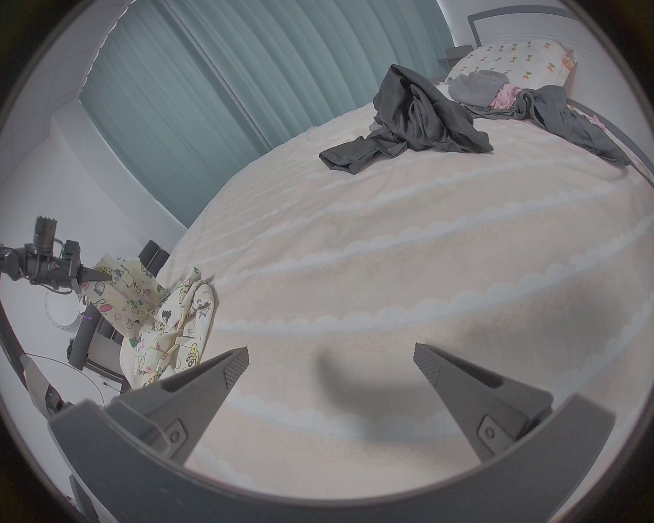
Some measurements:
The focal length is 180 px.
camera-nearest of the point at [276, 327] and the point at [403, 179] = point at [276, 327]
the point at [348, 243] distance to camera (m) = 0.192
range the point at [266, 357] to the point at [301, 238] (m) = 0.152
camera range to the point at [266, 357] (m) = 0.150
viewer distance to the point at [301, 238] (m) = 0.237
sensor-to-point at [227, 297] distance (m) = 0.237
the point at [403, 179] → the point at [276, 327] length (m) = 0.242
